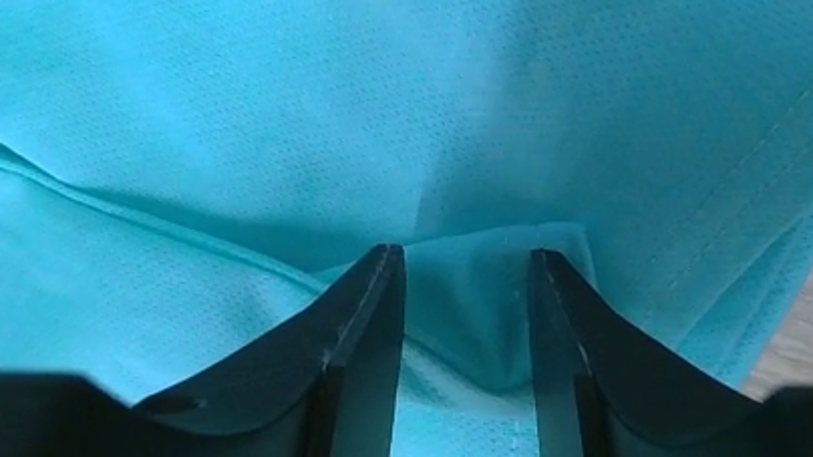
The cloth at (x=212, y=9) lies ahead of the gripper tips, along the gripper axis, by 4.1 cm.
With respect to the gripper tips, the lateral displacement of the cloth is 4.9 cm to the left.
